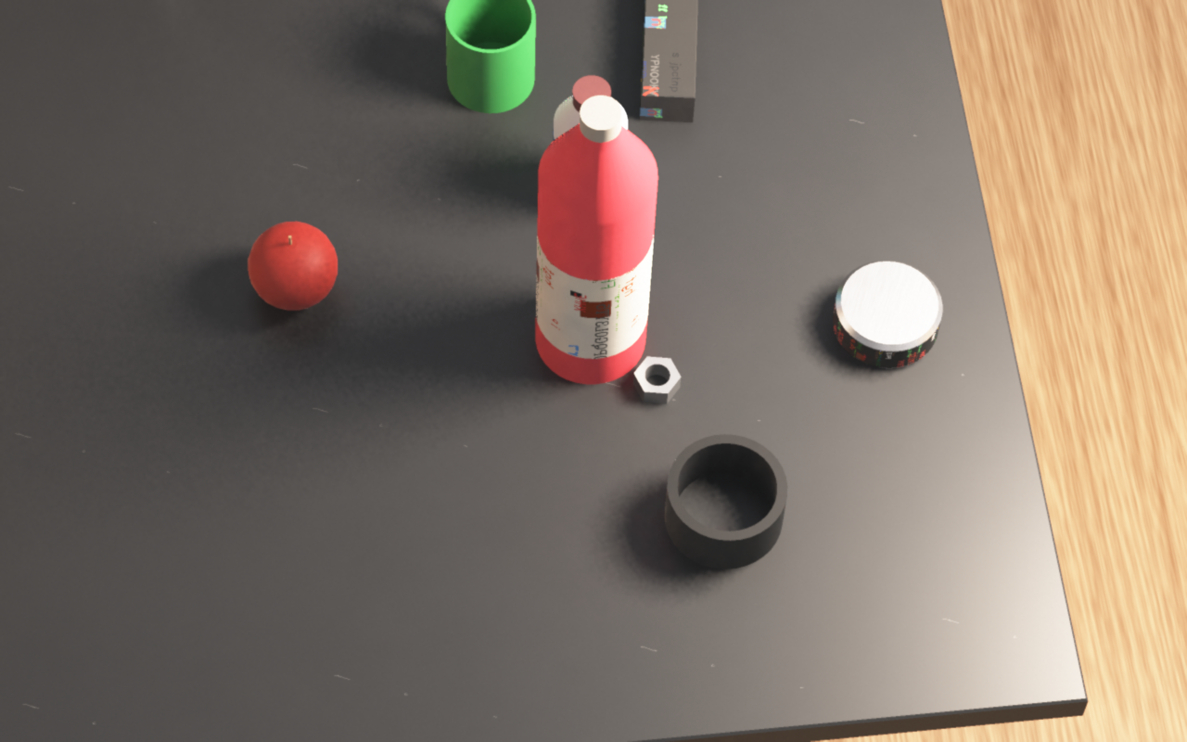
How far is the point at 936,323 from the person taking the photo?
2539 mm

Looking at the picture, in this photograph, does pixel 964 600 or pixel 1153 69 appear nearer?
pixel 964 600

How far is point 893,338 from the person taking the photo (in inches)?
99.56

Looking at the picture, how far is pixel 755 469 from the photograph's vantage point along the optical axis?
2.481 meters

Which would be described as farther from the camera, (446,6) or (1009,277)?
(1009,277)

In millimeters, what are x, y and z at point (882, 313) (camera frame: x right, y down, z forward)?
(228, -46, 2540)

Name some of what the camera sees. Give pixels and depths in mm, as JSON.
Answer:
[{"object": "bottle", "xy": [594, 247], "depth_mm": 2367}, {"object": "can", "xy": [887, 313], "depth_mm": 2540}]

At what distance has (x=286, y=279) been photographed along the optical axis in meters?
2.518

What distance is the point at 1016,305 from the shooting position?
3.505 m

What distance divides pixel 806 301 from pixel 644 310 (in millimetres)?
159

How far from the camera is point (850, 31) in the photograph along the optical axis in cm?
272.2

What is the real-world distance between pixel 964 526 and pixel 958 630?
0.294ft

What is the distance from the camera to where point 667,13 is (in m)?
2.681

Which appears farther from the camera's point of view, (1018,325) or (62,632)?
(1018,325)

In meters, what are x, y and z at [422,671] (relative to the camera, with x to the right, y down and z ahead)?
(-0.128, 0.225, 2.412)

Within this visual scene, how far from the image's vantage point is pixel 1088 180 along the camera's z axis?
3.591 m

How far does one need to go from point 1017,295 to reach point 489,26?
1.016 meters

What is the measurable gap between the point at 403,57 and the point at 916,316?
19.51 inches
